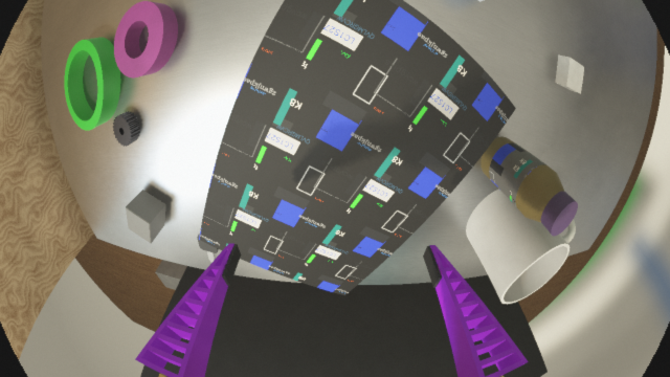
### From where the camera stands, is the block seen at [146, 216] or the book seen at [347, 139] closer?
The book.

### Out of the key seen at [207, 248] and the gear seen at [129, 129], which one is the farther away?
The key.

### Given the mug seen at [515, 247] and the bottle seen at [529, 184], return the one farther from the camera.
The mug.

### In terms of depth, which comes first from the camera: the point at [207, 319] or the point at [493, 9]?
The point at [207, 319].

